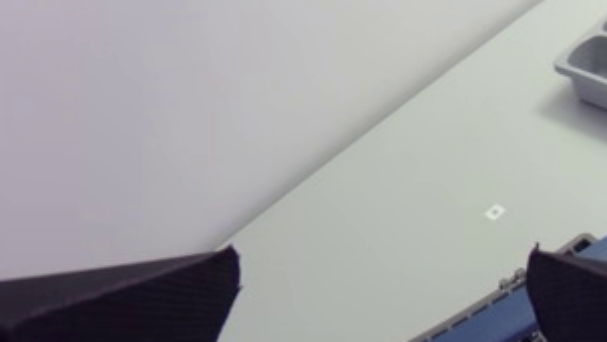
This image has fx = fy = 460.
which nearer the surface at (539, 292) vs the surface at (324, 198) - the surface at (539, 292)
the surface at (9, 196) depth - 51.0 cm
nearer item, the surface at (517, 172) vs the surface at (159, 188) - the surface at (517, 172)
the surface at (135, 194) / the surface at (517, 172) distance - 47.8 cm
Distance (the surface at (539, 292), the surface at (159, 188)) - 56.4 cm
